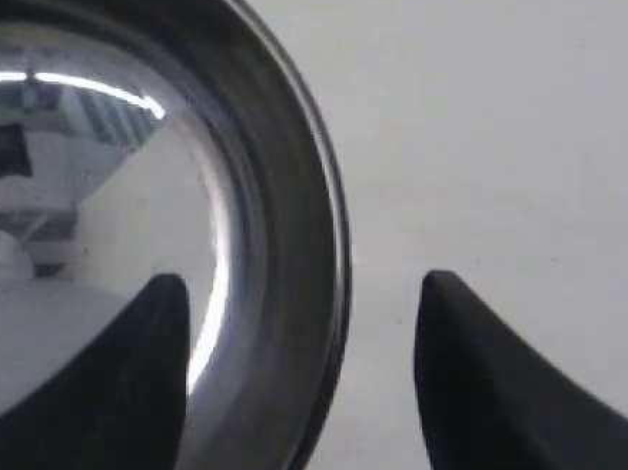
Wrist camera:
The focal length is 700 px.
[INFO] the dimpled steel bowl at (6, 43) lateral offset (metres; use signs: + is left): +0.064
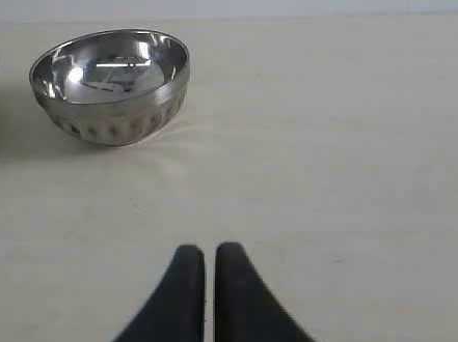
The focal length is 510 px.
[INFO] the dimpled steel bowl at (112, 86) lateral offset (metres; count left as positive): +0.087
